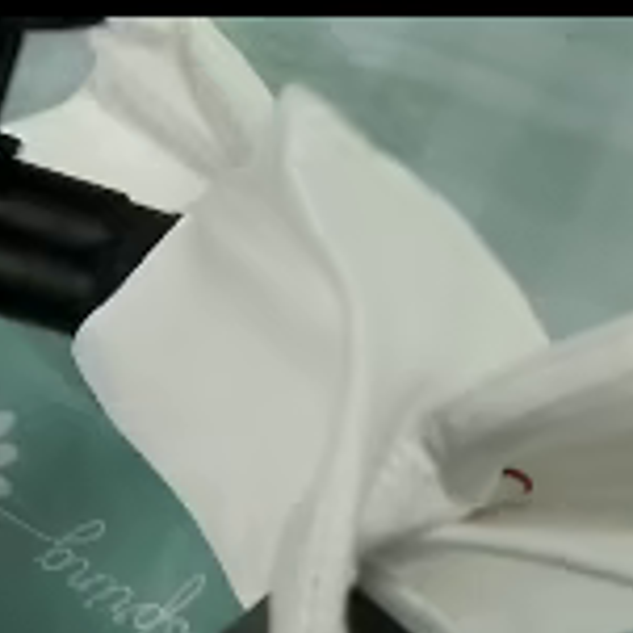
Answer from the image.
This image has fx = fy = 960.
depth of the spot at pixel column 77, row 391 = 516 millimeters
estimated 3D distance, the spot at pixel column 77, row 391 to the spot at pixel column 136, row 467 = 56 millimeters
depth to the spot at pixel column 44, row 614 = 489 millimeters
